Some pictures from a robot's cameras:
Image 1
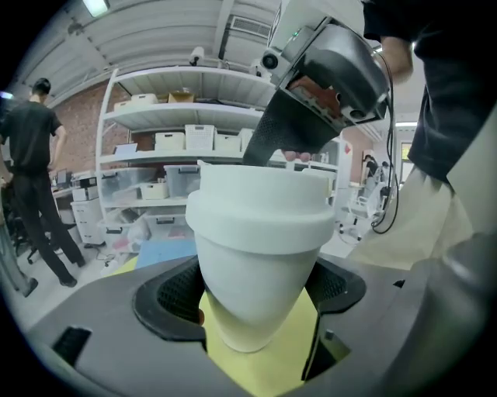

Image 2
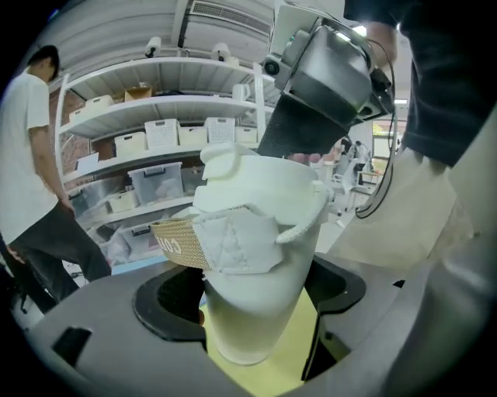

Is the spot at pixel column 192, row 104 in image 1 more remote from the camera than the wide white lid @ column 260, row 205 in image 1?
yes
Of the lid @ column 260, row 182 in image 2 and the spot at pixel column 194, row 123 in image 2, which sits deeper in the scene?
the spot at pixel column 194, row 123 in image 2
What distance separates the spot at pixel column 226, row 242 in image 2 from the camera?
61 millimetres
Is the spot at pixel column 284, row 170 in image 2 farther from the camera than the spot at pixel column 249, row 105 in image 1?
no
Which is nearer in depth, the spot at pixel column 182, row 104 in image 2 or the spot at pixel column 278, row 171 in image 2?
the spot at pixel column 278, row 171 in image 2
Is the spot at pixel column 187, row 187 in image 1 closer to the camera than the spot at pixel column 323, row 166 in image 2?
yes
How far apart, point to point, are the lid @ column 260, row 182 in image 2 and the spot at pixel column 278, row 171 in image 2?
12 millimetres
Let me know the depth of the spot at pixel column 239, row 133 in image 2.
1043 millimetres
